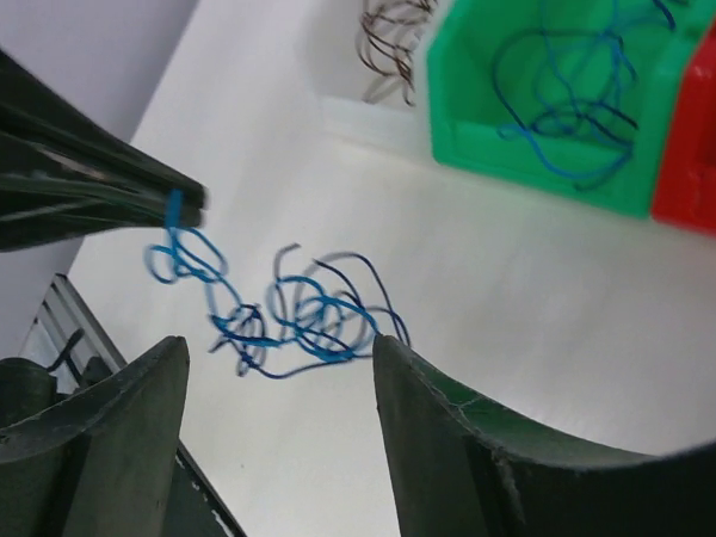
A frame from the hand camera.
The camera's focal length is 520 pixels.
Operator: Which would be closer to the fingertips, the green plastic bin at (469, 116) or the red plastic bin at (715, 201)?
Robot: the red plastic bin
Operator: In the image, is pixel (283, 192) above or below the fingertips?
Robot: above
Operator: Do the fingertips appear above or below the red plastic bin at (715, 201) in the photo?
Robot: below
